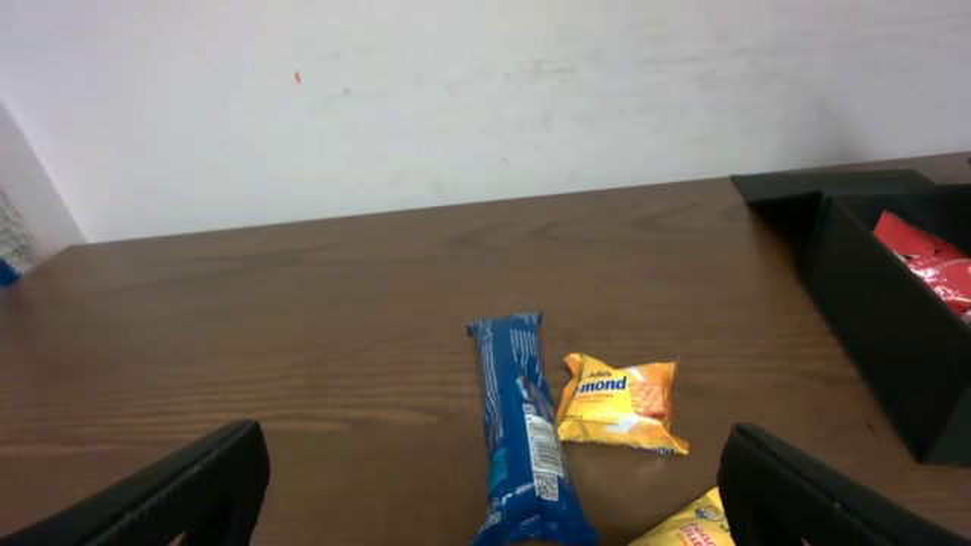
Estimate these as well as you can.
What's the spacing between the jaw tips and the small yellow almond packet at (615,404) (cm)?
20.1
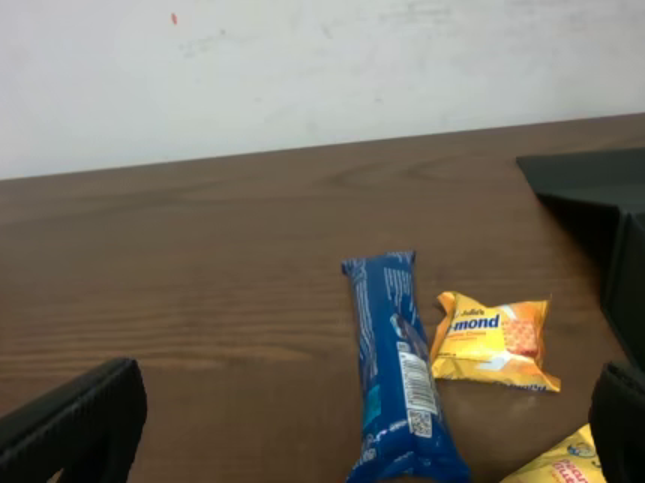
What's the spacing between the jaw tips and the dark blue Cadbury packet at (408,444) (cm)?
14.8
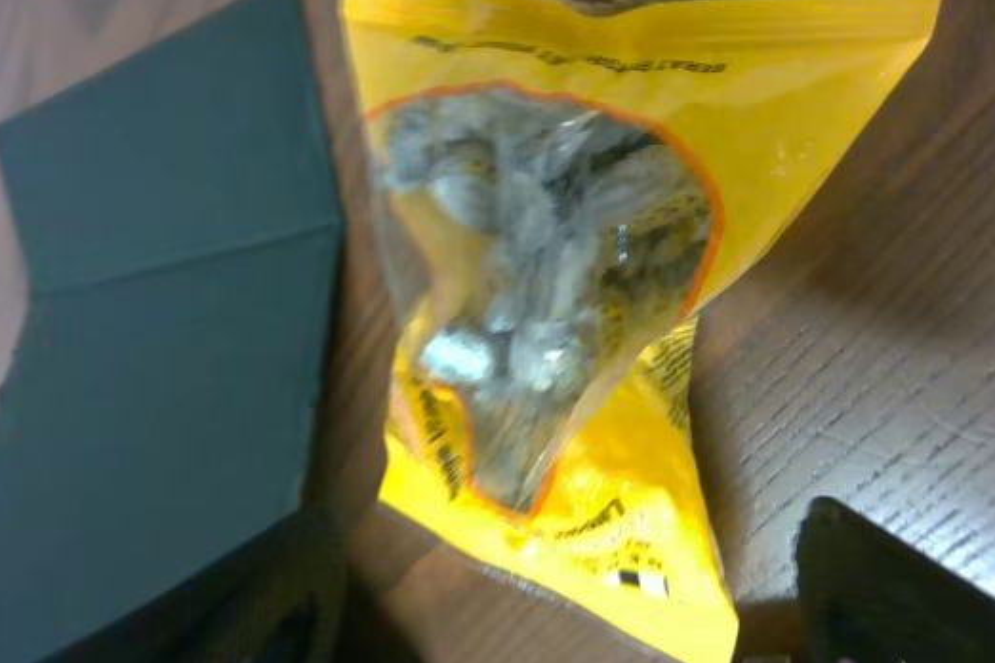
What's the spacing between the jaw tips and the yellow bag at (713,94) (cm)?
7.1
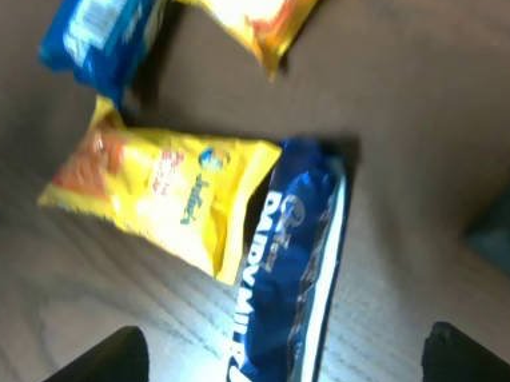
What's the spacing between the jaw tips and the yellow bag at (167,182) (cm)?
11.9
